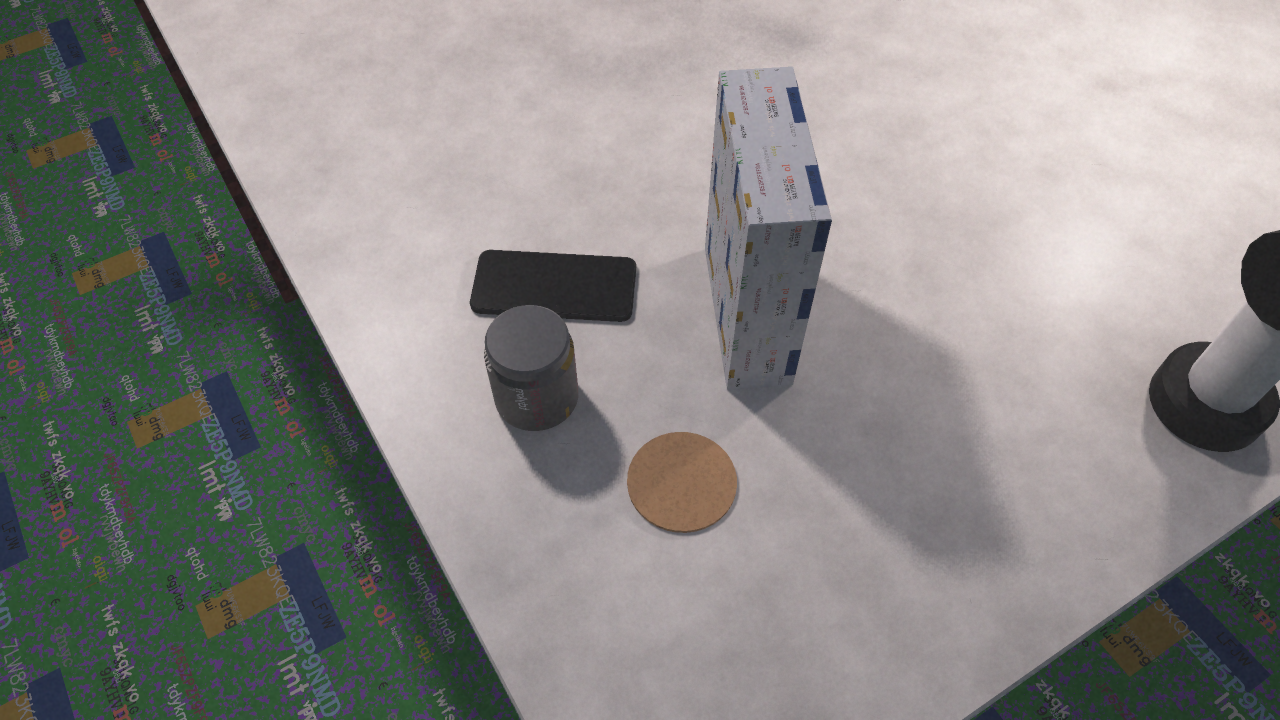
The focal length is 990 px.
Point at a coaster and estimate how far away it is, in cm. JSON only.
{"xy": [682, 482], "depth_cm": 84.5}
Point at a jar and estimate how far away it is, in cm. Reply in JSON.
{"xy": [531, 367], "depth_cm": 80.1}
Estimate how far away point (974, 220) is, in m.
1.012
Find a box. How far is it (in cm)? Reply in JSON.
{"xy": [763, 225], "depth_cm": 71.5}
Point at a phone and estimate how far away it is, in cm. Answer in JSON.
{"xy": [555, 284], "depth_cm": 95.8}
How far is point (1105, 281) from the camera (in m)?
0.968
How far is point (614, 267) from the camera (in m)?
0.969
